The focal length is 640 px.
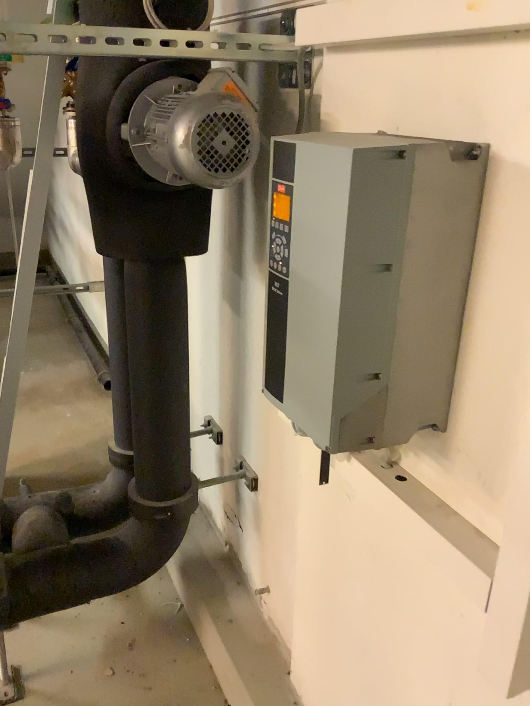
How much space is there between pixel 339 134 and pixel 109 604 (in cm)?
173

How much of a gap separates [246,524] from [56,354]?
243cm

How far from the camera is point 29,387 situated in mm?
3493

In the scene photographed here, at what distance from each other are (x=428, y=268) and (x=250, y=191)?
0.86m

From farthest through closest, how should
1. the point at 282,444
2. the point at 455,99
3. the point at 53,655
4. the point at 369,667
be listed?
1. the point at 53,655
2. the point at 282,444
3. the point at 369,667
4. the point at 455,99

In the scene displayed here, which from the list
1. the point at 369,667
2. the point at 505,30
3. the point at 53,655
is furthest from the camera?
the point at 53,655

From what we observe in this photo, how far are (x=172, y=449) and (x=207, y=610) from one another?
1.93 feet

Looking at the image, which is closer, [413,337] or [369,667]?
[413,337]

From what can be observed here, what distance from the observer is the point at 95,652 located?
6.18 ft

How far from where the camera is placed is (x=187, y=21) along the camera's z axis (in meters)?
1.22

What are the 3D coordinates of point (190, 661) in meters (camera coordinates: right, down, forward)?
(-0.22, 0.90, 1.88)

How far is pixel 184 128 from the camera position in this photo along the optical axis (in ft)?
3.39

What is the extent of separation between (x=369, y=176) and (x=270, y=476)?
3.59ft

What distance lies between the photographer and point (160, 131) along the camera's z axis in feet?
3.47

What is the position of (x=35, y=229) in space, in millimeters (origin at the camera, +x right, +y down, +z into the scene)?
(-792, -426, 2172)

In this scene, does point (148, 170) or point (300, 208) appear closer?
point (300, 208)

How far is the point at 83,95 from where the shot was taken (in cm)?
133

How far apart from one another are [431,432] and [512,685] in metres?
0.35

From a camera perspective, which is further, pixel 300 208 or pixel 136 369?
pixel 136 369

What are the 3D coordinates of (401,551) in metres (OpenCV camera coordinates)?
(0.24, 0.34, 1.10)

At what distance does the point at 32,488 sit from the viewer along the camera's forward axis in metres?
2.61

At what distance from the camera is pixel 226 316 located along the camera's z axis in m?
1.89

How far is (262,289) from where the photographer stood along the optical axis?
160 centimetres
